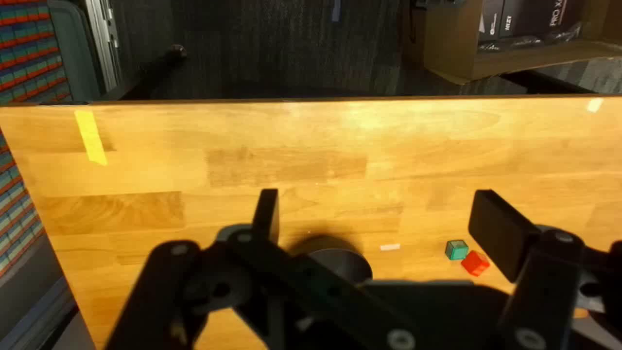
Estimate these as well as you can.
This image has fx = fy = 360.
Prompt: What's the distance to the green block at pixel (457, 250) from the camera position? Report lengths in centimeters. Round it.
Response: 70 centimeters

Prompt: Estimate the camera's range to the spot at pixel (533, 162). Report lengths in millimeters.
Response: 645 millimeters

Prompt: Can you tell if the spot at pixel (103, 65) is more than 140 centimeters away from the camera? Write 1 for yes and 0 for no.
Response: 0

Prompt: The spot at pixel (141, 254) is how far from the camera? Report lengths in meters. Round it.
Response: 0.62 meters

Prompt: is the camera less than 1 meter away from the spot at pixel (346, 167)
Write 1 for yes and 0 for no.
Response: 1

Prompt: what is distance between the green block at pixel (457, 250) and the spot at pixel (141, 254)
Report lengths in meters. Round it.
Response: 0.59 meters

